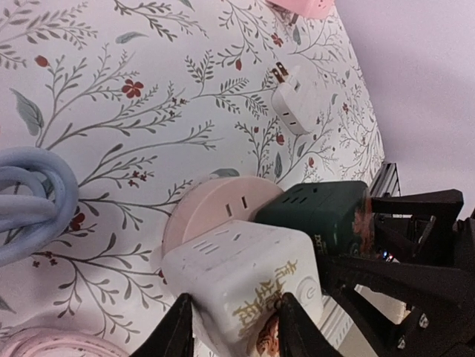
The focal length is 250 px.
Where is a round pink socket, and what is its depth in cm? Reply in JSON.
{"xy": [216, 204], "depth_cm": 14.7}
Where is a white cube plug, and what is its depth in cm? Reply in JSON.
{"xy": [245, 282], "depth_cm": 8.4}
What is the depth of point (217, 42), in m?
0.197
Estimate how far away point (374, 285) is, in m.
0.093
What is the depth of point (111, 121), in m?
0.138
